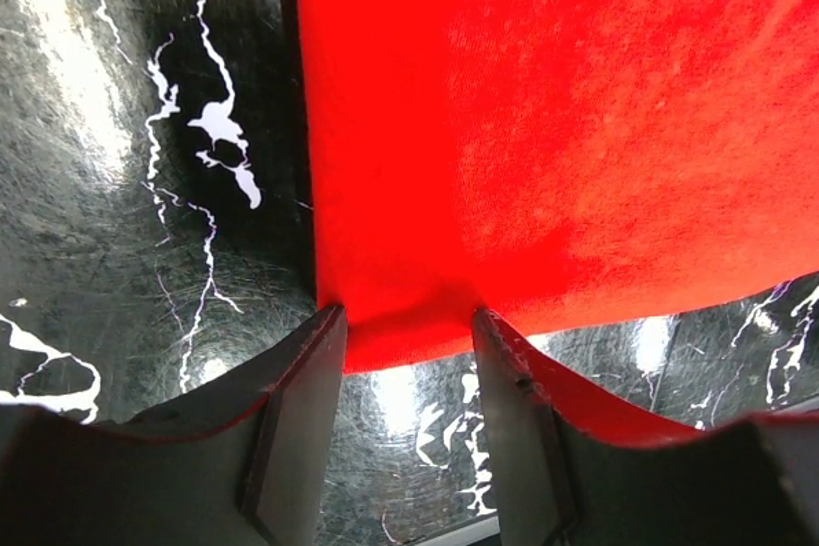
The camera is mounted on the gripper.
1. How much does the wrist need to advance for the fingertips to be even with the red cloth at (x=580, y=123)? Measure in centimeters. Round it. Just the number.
4
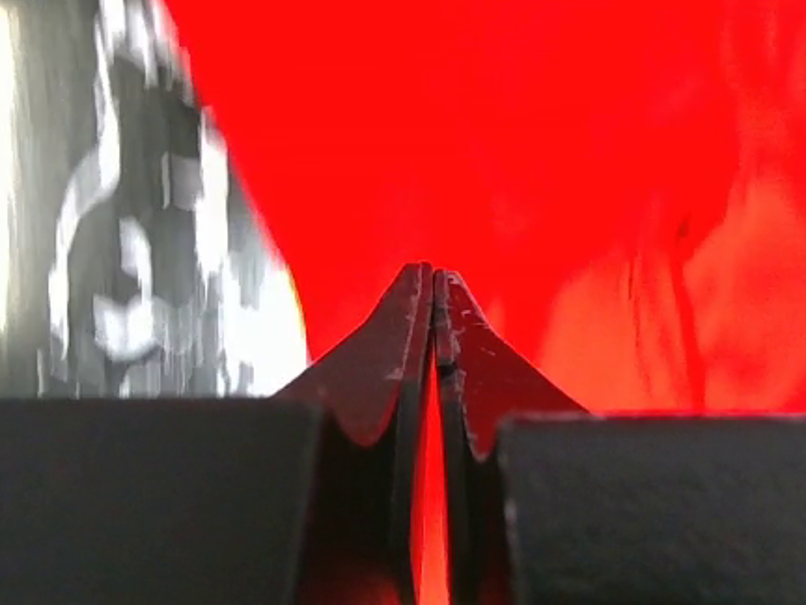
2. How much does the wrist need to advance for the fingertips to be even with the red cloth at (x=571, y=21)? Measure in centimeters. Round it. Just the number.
7
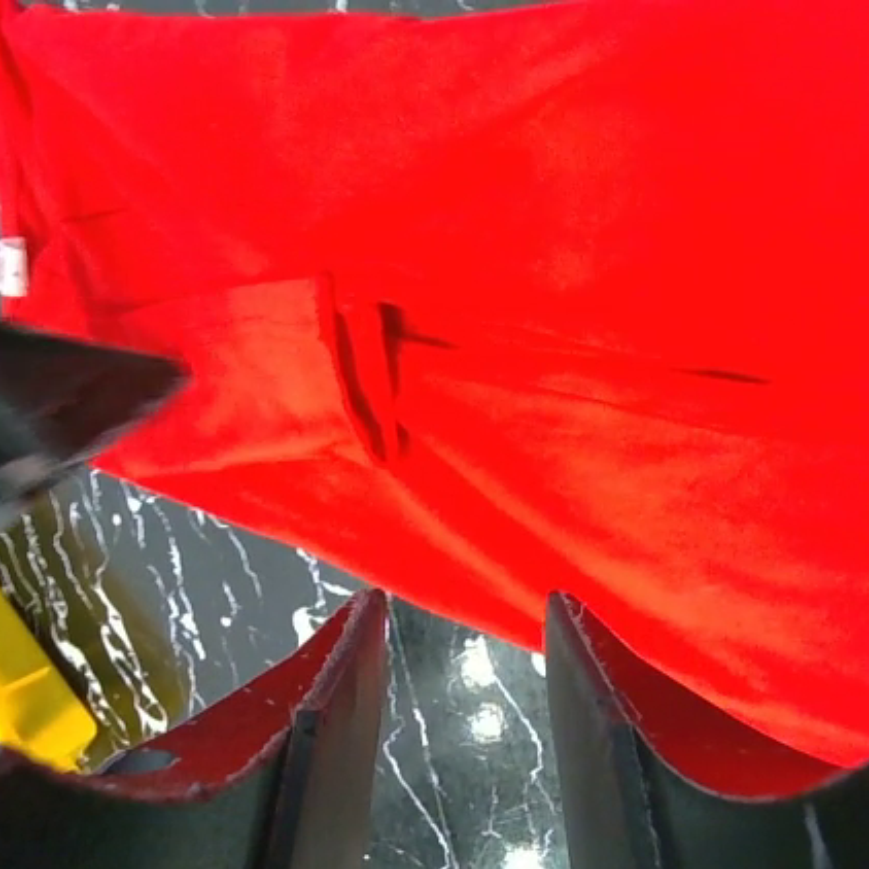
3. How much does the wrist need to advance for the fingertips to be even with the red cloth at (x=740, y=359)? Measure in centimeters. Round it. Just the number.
12
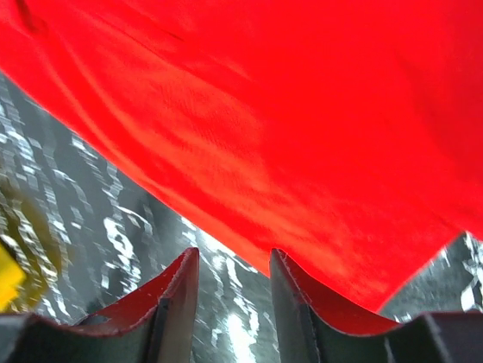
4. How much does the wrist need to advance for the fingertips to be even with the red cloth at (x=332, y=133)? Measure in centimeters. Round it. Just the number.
9
